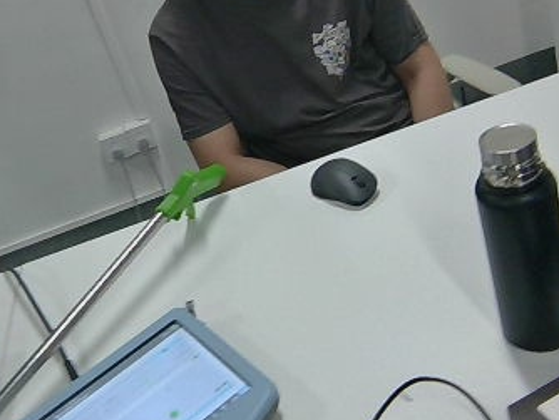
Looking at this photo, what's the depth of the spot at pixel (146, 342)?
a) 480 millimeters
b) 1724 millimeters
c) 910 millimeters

c) 910 millimeters

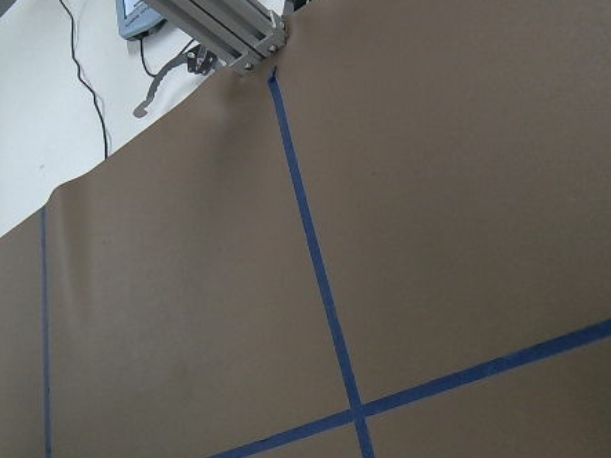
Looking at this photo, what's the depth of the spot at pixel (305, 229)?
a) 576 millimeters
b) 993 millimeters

a) 576 millimeters

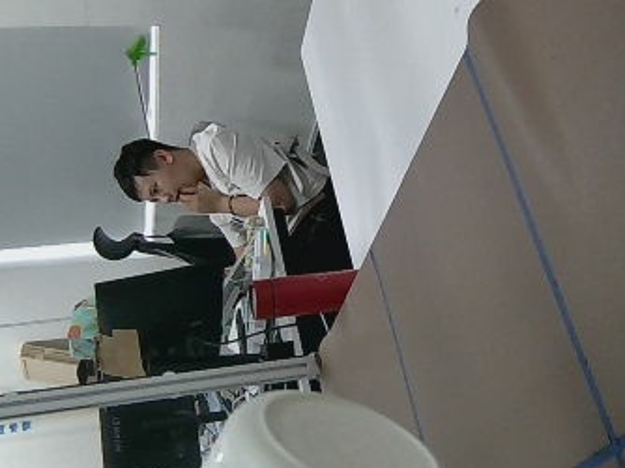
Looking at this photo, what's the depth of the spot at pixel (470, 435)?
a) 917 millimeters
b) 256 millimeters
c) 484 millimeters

a) 917 millimeters

